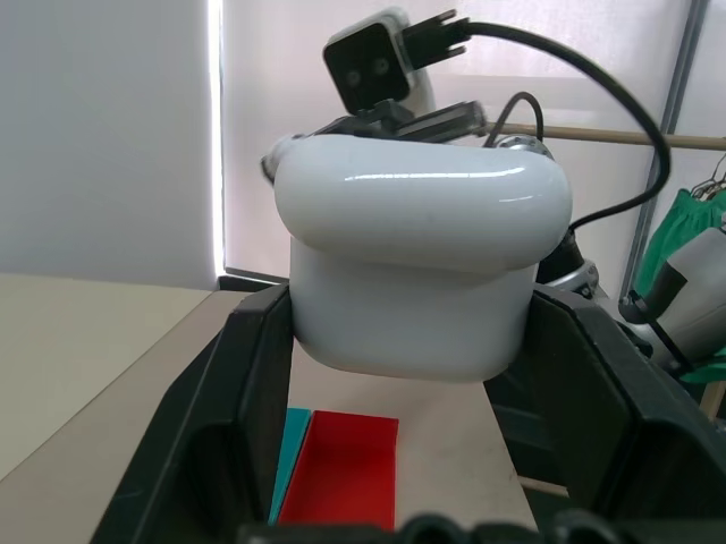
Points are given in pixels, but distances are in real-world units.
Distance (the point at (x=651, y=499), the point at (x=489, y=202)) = 2 inches
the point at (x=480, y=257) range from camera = 3 inches
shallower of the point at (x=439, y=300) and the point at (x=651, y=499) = The point at (x=651, y=499)
